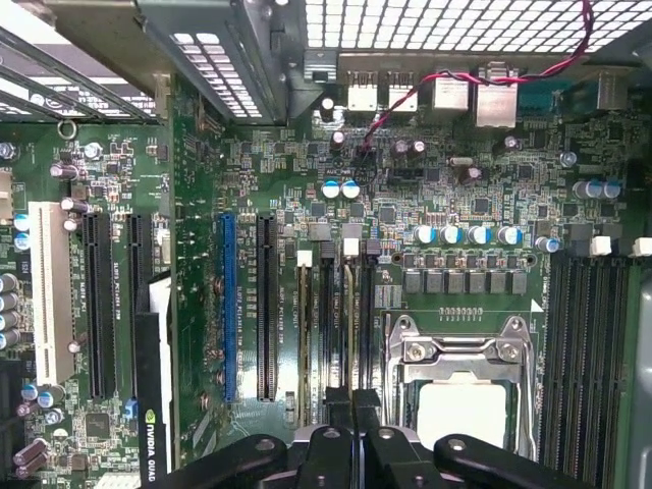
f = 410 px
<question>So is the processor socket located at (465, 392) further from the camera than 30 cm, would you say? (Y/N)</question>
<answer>N</answer>
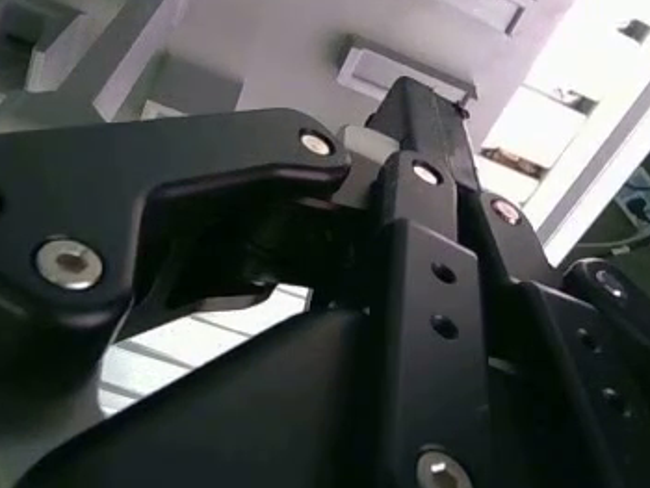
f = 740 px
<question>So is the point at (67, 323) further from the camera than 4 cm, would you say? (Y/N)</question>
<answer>Y</answer>
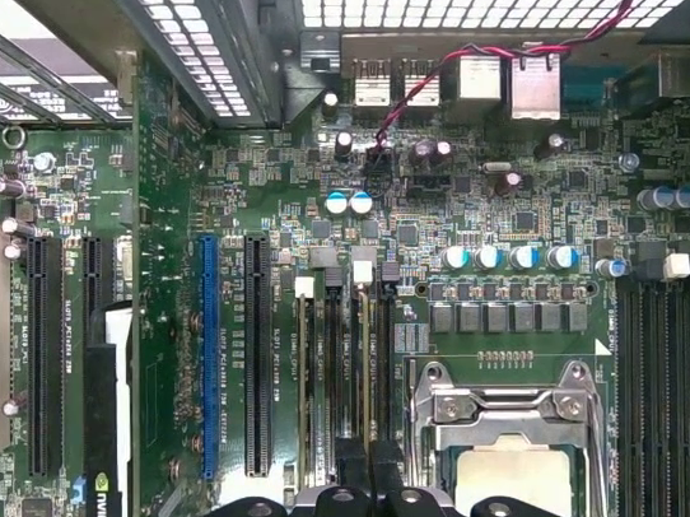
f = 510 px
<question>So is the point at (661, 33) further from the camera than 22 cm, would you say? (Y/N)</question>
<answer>N</answer>
